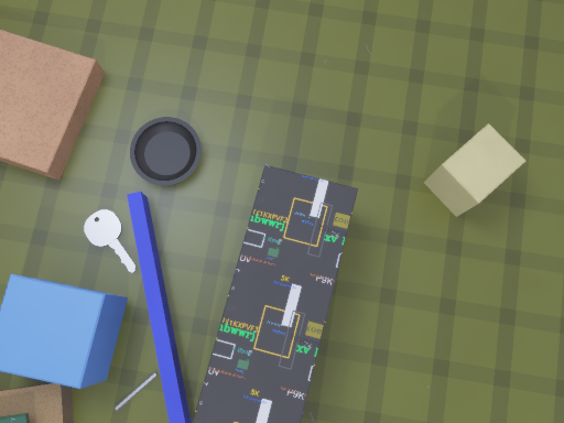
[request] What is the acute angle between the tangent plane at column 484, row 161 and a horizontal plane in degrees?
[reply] About 0°
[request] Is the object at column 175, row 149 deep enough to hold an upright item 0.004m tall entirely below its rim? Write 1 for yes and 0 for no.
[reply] 1
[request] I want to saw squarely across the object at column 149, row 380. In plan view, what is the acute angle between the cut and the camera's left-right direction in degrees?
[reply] About 49°
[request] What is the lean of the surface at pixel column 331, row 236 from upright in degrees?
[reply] About 90°
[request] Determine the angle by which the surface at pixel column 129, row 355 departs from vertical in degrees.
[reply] About 90°
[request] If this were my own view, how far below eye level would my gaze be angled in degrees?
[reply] About 79°
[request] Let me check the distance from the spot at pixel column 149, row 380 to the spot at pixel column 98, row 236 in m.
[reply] About 0.115m
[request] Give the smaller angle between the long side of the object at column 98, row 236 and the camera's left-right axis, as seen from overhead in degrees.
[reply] About 53°
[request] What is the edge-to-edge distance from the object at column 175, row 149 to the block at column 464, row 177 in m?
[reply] About 0.175m
